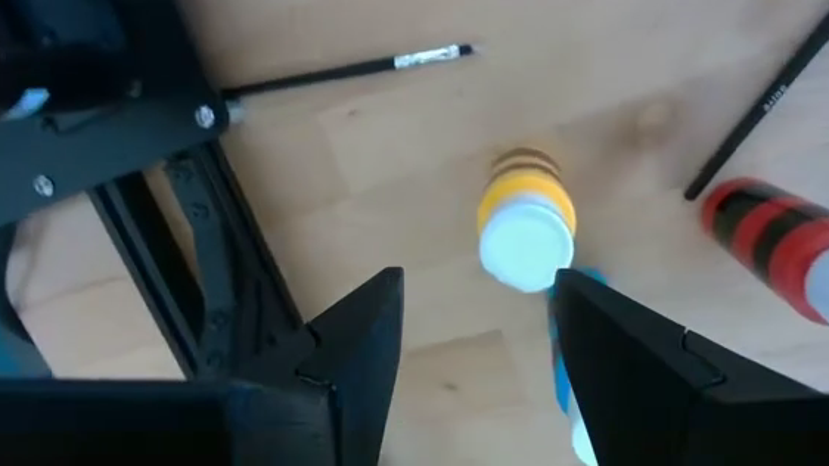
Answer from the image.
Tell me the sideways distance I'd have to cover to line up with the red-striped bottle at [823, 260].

right: 0.108 m

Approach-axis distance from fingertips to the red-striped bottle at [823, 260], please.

0.033 m

